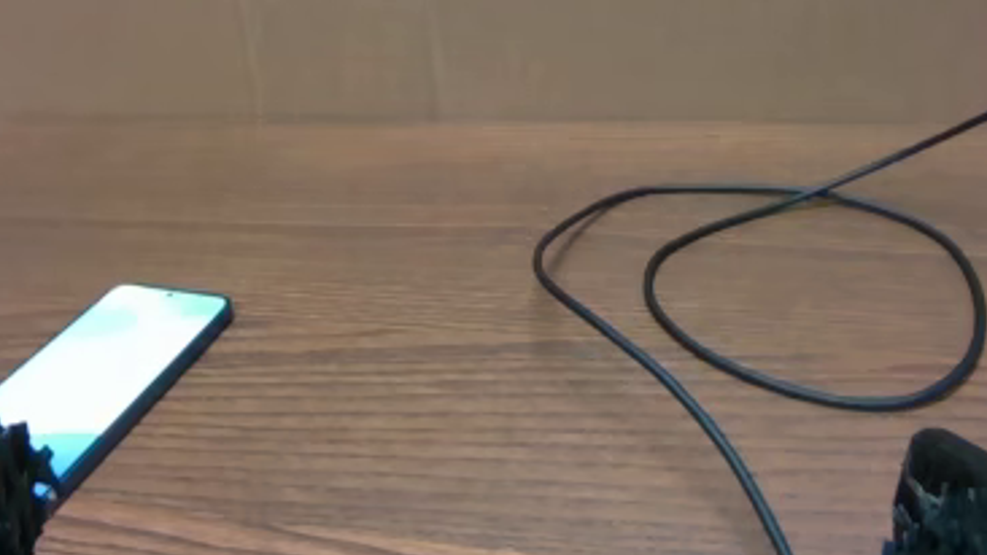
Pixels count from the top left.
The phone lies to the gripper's left.
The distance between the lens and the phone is 39.5 centimetres.
